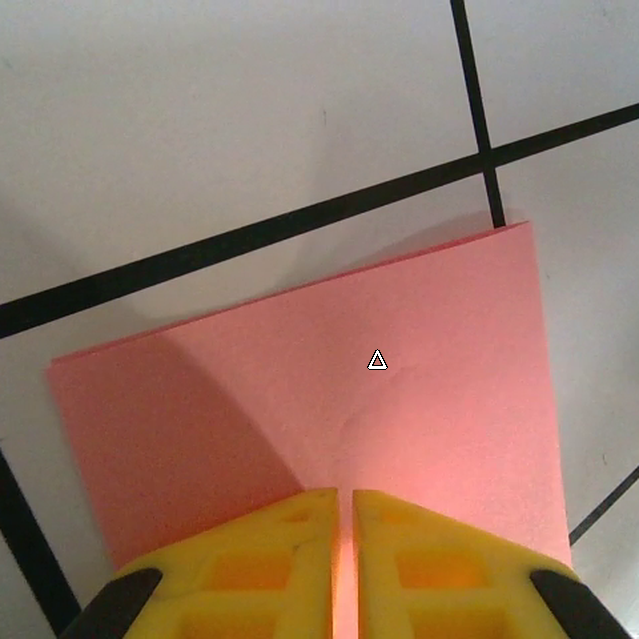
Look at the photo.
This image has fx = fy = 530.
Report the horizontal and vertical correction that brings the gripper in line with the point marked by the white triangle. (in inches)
0.3 right, then 0.9 up

